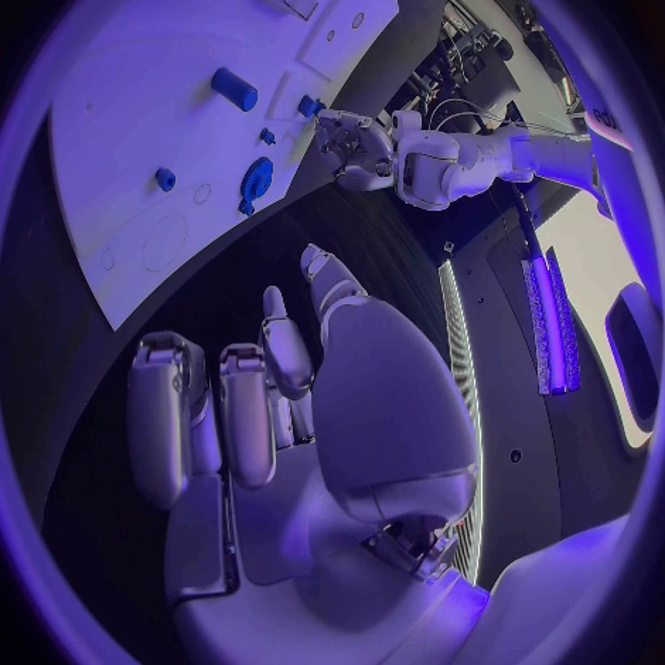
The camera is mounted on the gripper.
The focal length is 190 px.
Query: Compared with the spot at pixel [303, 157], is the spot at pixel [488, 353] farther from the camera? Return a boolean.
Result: true
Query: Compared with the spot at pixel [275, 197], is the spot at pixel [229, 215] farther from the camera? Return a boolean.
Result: false
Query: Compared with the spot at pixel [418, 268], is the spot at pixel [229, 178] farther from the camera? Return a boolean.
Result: false
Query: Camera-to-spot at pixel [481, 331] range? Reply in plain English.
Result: The spot at pixel [481, 331] sits about 145.2 cm away.
